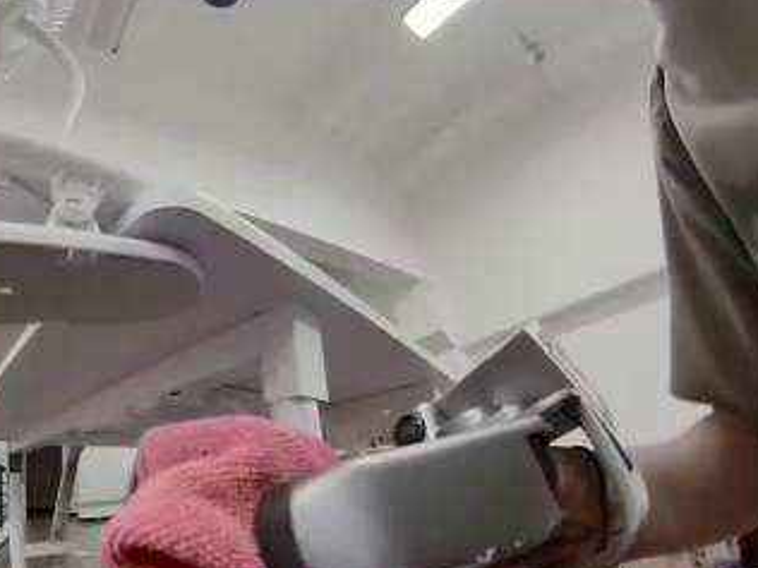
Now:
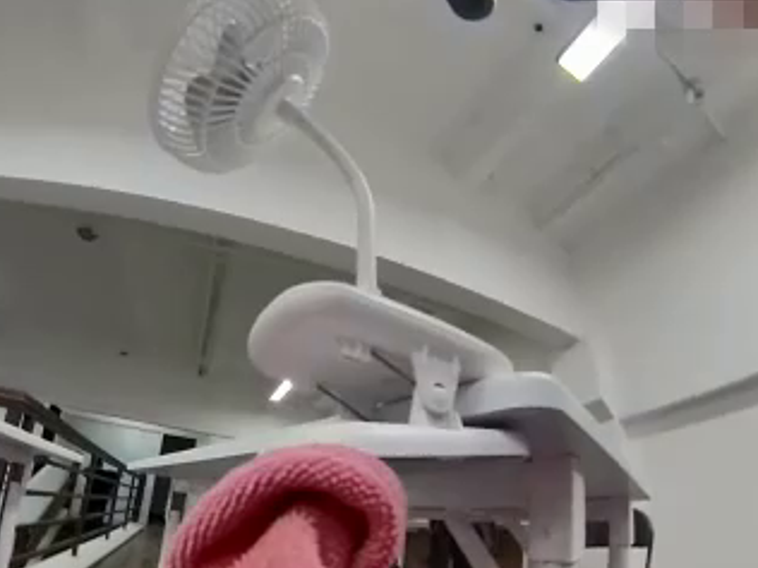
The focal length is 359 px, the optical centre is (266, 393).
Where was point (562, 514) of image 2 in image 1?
[287, 354]
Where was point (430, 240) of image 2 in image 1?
[272, 192]
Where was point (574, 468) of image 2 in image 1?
[299, 315]
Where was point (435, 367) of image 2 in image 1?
[72, 188]
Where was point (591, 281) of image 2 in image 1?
[430, 227]
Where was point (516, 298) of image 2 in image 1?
[358, 244]
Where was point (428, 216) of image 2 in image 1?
[270, 169]
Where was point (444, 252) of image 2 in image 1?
[287, 203]
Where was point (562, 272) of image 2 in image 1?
[403, 220]
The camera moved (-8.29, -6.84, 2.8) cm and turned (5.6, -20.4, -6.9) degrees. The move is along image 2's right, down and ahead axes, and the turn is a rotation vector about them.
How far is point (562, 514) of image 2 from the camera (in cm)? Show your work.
Same point in image 1: (287, 354)
Lens distortion: too large to triangulate
Depth by eye ≈ 17.2 cm
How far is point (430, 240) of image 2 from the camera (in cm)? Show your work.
Same point in image 1: (272, 192)
Lens distortion: too large to triangulate
Depth by eye ≈ 206.6 cm
